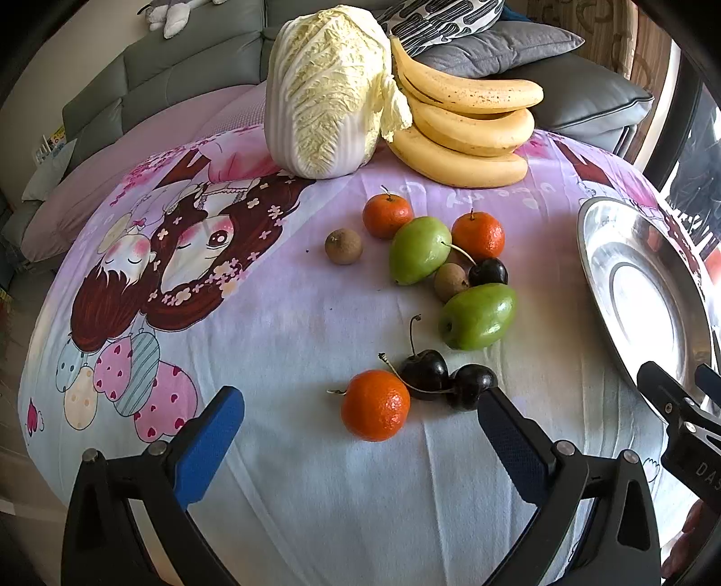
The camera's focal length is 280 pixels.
With view-space z negative in front of the camera, would the orange @ (376, 404) or the tangerine @ (386, 212) have a z of smaller magnitude? Answer the orange @ (376, 404) or the tangerine @ (386, 212).

the orange

If a photographer sorted just the tangerine @ (386, 212) and the orange @ (376, 404) into near and far layers, would the orange @ (376, 404) go in the foreground or the background?

the foreground

